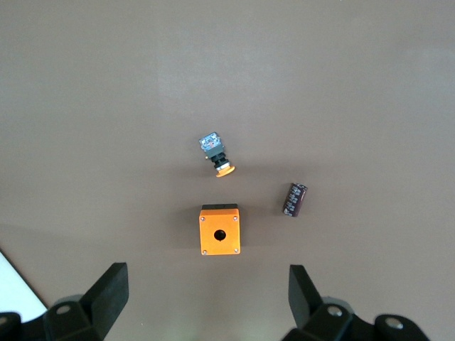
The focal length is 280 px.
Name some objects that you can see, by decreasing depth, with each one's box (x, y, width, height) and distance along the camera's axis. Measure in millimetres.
black cylindrical capacitor: [283, 183, 25, 34]; 529 mm
orange box: [199, 204, 42, 51]; 522 mm

